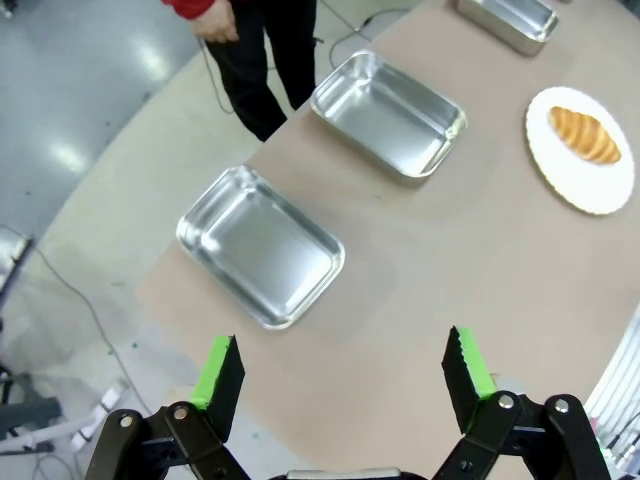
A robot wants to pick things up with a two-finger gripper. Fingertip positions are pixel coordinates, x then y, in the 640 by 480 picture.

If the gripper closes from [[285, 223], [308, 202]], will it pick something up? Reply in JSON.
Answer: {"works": true}

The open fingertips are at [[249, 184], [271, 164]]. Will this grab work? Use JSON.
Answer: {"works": false, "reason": "off_balance"}

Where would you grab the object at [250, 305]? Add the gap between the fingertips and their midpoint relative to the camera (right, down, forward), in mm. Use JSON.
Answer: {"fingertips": [[279, 223], [302, 193]], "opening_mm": 46, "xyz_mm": [-36, -45, 440]}

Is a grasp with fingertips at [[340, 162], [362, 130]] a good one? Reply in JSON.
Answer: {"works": true}

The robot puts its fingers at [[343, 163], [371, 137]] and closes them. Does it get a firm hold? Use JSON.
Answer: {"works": true}

